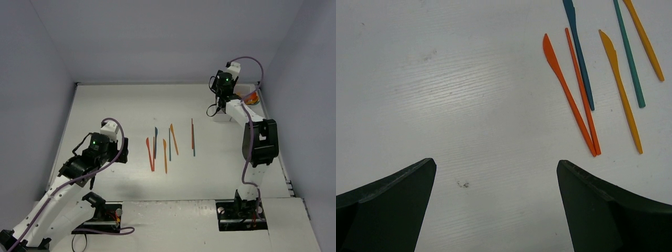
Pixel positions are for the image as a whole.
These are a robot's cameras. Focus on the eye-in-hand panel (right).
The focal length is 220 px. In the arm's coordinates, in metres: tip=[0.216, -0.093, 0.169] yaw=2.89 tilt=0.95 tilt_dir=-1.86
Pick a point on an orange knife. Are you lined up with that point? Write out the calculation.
Orange knife: at (567, 93)
Going straight down, the gripper lands at: (493, 159)
Gap right in the picture ≈ 0.103 m
Gap up in the picture ≈ 0.092 m
Picture right, in the arm's axes = (cos(yaw), sin(yaw)) = (cos(2.89), sin(2.89)) = (-0.969, 0.249)
Picture up, in the arm's axes = (-sin(yaw), cos(yaw)) = (-0.249, -0.969)
Move = gap right × picture right + gap up × picture up = 0.103 × (-0.969, 0.249) + 0.092 × (-0.249, -0.969) = (-0.123, -0.064) m
Goal = tip + move = (0.216, -0.093) + (-0.123, -0.064) = (0.093, -0.157) m
Length of the move = √((-0.123)² + (-0.064)²) = 0.139 m
Lined up (within 0.02 m)? 0.139 ≥ 0.02, so no
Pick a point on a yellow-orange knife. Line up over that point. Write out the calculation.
Yellow-orange knife: at (622, 90)
Going straight down, the gripper lands at: (493, 159)
Gap right in the picture ≈ 0.182 m
Gap up in the picture ≈ 0.097 m
Picture right, in the arm's axes = (cos(yaw), sin(yaw)) = (cos(2.89), sin(2.89)) = (-0.969, 0.249)
Picture up, in the arm's axes = (-sin(yaw), cos(yaw)) = (-0.249, -0.969)
Move = gap right × picture right + gap up × picture up = 0.182 × (-0.969, 0.249) + 0.097 × (-0.249, -0.969) = (-0.201, -0.049) m
Goal = tip + move = (0.216, -0.093) + (-0.201, -0.049) = (0.015, -0.142) m
Length of the move = √((-0.201)² + (-0.049)²) = 0.207 m
Lined up already (within 0.02 m)? 0.207 ≥ 0.02, so no
